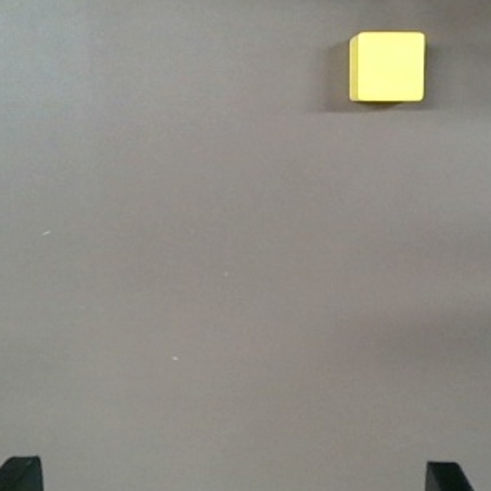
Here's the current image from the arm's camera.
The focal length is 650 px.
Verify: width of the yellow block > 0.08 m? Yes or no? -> no
